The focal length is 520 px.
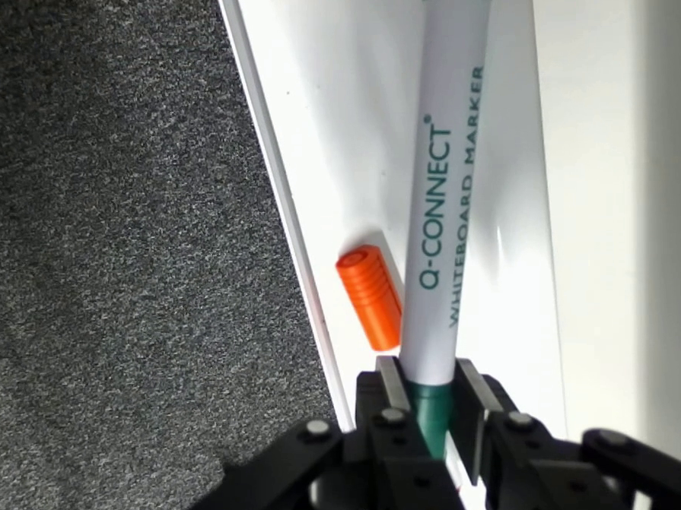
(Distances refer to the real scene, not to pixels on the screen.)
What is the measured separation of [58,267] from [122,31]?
0.408 m

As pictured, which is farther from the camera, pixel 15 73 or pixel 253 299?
pixel 253 299

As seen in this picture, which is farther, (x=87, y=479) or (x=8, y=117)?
(x=87, y=479)

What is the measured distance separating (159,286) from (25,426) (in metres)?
0.419

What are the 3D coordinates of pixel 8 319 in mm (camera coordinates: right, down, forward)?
(-591, 115, 885)

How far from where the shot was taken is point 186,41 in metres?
0.762

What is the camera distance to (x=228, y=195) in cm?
90.0

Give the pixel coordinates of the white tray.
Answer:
[339,153]

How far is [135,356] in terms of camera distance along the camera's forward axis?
1003 mm

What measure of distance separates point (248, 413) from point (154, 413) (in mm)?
206

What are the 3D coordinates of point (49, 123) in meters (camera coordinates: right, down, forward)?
(-0.438, -0.199, 0.755)

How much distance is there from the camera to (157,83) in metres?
0.777

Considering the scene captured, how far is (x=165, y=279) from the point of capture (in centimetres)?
94.1

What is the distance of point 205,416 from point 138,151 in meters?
0.614

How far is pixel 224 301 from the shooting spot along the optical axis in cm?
100.3

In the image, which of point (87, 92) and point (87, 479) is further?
point (87, 479)

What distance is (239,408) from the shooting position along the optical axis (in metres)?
1.151

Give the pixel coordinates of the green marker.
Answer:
(445, 191)

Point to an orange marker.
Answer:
(370,299)

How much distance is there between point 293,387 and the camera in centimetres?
116.8
